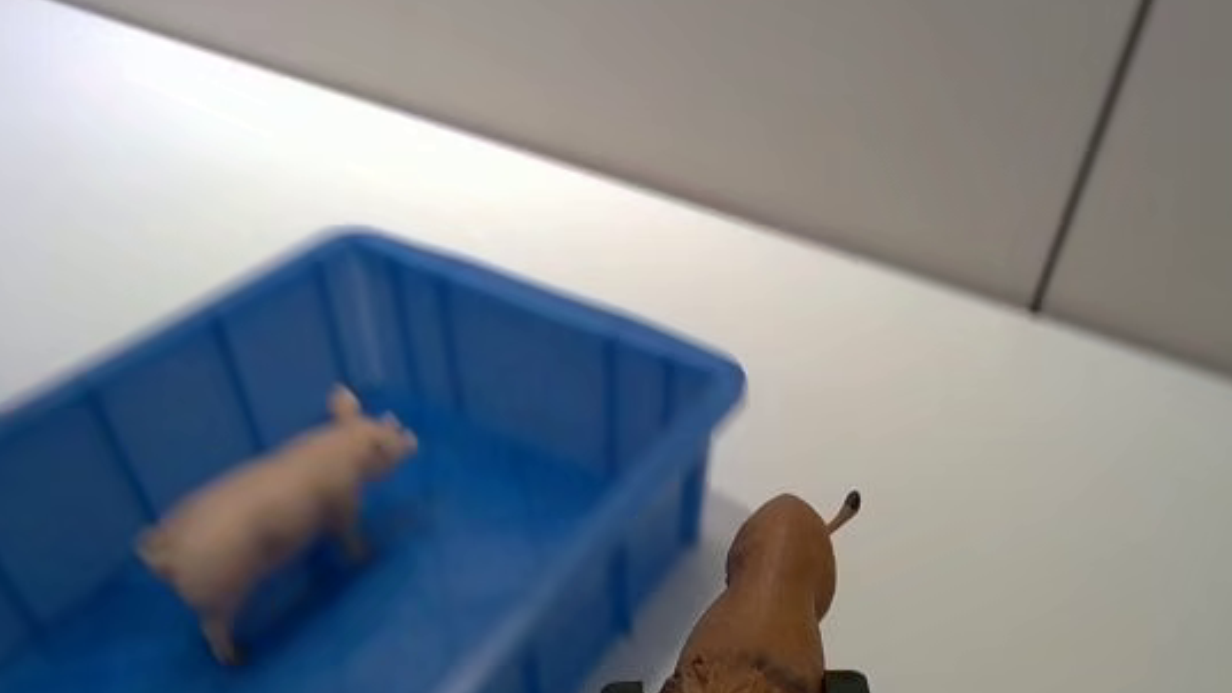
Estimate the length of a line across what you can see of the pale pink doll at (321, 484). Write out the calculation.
True size ≈ 8.9 cm
Edges: (183, 600), (398, 421)
Size in pixels = sqrt((398 - 183)^2 + (600 - 421)^2) = 280 px
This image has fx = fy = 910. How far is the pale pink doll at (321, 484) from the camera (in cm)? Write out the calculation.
Depth = focal length * true size / size in pixels = 910 * 8.9 / 280 = 28.9 cm
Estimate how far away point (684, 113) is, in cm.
51.9
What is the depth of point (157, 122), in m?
0.57
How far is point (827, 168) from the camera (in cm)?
49.8
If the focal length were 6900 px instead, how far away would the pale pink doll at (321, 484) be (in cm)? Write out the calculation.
Depth = focal length * true size / size in pixels = 6900 * 8.9 / 280 = 219.3 cm
